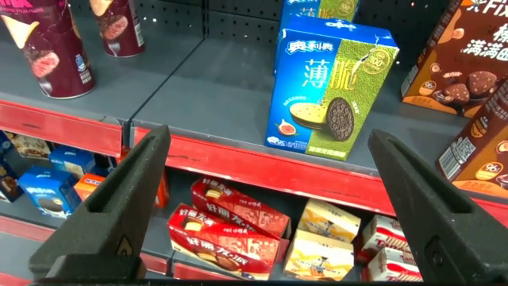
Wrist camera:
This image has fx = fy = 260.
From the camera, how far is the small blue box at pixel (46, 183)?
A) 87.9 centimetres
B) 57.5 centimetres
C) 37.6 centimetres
B) 57.5 centimetres
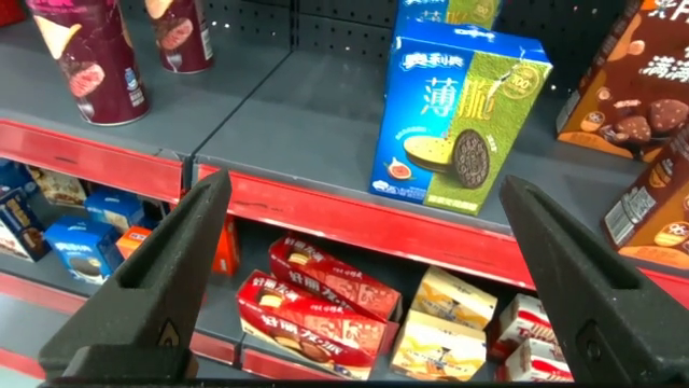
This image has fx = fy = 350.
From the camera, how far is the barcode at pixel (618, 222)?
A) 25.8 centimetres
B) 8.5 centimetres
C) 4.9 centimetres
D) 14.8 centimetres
A) 25.8 centimetres
